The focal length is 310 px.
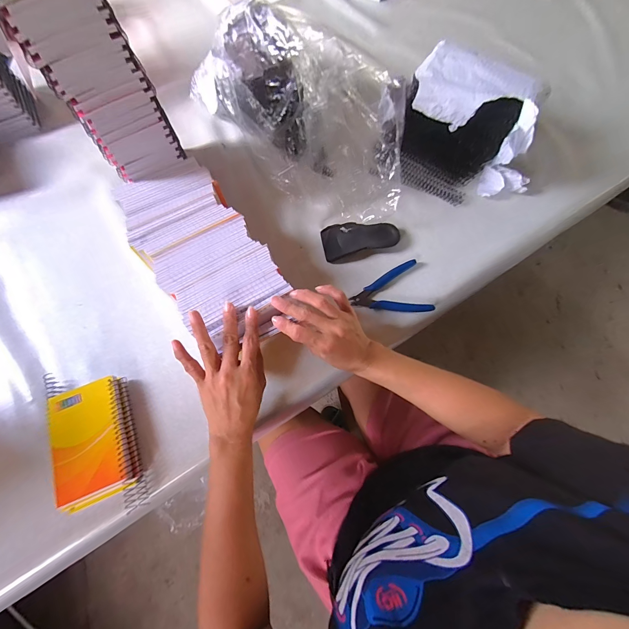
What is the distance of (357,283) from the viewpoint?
1.540 feet

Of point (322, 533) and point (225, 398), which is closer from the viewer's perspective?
point (225, 398)

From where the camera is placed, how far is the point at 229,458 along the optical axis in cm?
34.1

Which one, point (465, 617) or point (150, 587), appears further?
point (150, 587)

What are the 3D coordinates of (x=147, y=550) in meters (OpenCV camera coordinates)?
(-0.554, 0.782, 1.033)

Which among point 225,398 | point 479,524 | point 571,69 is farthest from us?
point 571,69

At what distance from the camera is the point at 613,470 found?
23.1 centimetres

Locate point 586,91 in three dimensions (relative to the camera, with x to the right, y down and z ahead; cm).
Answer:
(53.1, -43.5, 60.9)

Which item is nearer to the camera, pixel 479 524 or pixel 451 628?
pixel 451 628

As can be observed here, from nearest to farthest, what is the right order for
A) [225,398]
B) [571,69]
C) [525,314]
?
1. [225,398]
2. [571,69]
3. [525,314]

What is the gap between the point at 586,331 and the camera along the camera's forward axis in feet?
4.059

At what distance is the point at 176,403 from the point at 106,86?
391mm

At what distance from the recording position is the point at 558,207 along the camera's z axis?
51.1 cm

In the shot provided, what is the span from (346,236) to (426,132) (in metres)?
0.247

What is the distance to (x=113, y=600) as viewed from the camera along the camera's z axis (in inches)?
37.80

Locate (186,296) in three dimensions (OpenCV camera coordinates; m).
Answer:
(-0.159, -0.023, 0.389)

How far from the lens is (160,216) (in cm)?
43.9

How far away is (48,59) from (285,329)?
36.7 centimetres

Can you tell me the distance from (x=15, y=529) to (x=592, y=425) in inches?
62.31

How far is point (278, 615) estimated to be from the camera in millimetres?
1001

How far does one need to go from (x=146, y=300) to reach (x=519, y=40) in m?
0.954

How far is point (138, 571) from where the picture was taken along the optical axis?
100.7 centimetres

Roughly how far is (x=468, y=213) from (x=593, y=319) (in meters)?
1.161
